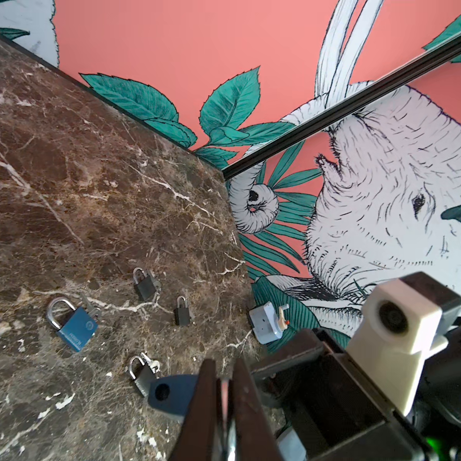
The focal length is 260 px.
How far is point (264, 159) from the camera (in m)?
0.89
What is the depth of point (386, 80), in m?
0.71
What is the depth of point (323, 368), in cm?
19.9
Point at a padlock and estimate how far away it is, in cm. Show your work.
Pixel: (77, 332)
Opposite edges: (50, 301), (89, 339)
Size in pixels = sqrt((89 - 50)^2 + (339 - 301)^2) = 54 px
Real size: about 6.4 cm
Distance = focal length * real size / size in pixels = 260 * 6.4 / 54 = 30.8 cm
